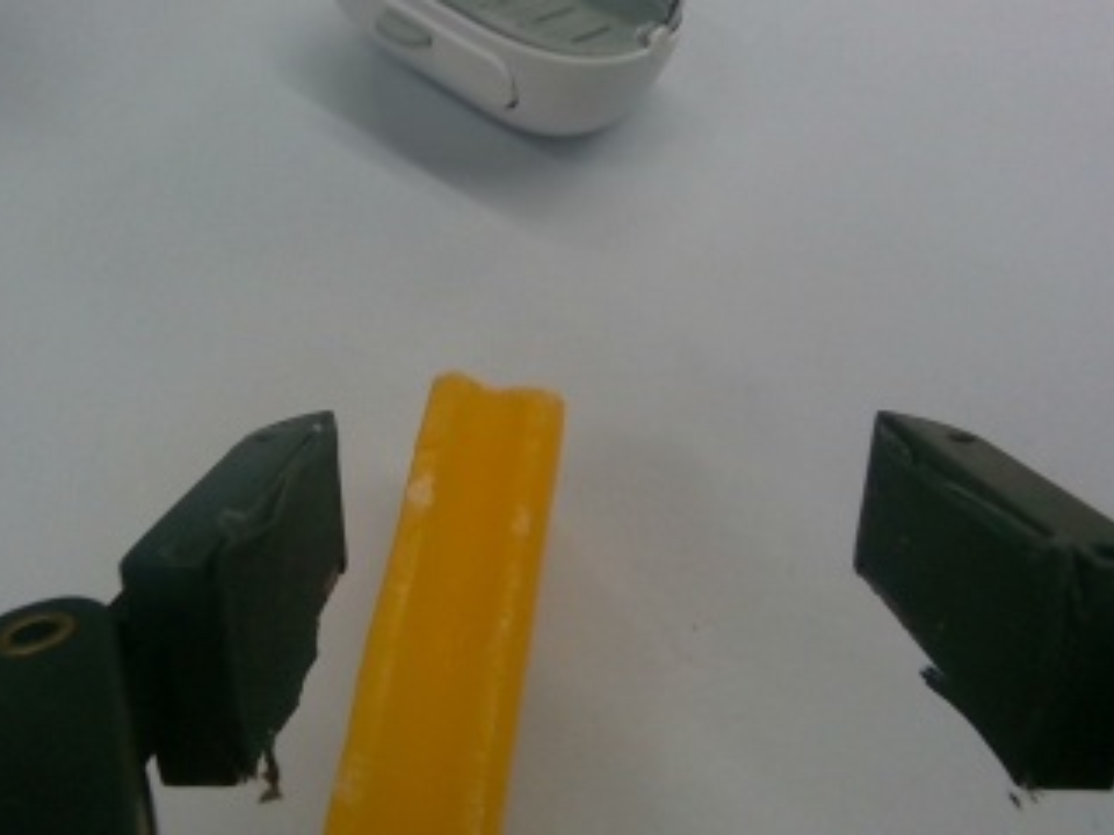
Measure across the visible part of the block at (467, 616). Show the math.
Physical size: about 2.8 cm
Opposite edges: (377, 601), (531, 627)
Apparent size = sqrt((531 - 377)^2 + (627 - 601)^2) = 156 px
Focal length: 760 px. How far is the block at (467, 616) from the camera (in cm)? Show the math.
Distance from the camera = focal length * physical size / apparent size = 760 * 2.8 / 156 = 13.6 cm
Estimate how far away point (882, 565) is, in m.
0.09
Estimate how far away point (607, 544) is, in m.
0.21
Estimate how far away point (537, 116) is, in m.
0.24
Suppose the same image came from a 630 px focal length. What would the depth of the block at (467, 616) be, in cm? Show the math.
Distance from the camera = focal length * physical size / apparent size = 630 * 2.8 / 156 = 11.3 cm
